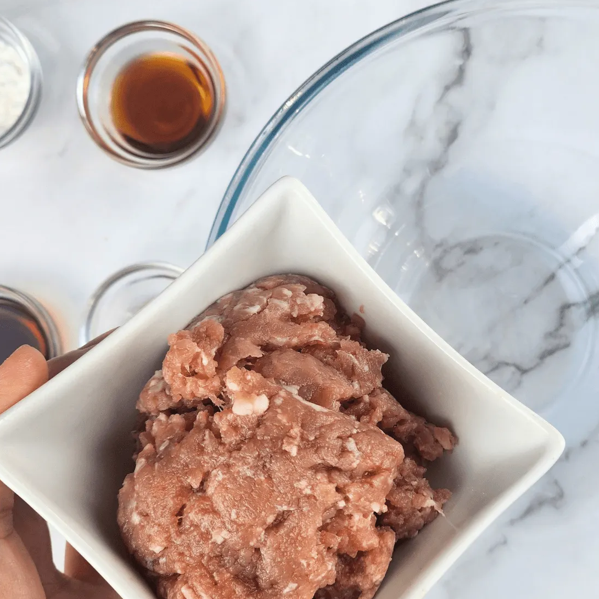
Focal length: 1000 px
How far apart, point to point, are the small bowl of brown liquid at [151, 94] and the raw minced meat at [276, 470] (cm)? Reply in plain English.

The direct distance between the small bowl of brown liquid at [151, 94] and the raw minced meat at [276, 470] works out to 23.4 centimeters.

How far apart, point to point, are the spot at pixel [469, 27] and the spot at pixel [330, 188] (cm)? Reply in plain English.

The direct distance between the spot at pixel [469, 27] and the spot at pixel [330, 188] works out to 7.5 centimeters.

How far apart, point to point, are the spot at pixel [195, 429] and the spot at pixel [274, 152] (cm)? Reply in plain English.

The direct distance between the spot at pixel [195, 429] and the spot at pixel [274, 152] works out to 12.1 centimeters.

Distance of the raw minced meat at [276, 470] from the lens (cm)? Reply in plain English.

From where the picture was taken, the raw minced meat at [276, 470] is about 26.0 centimeters away.

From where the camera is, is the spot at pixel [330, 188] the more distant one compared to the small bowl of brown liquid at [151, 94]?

no

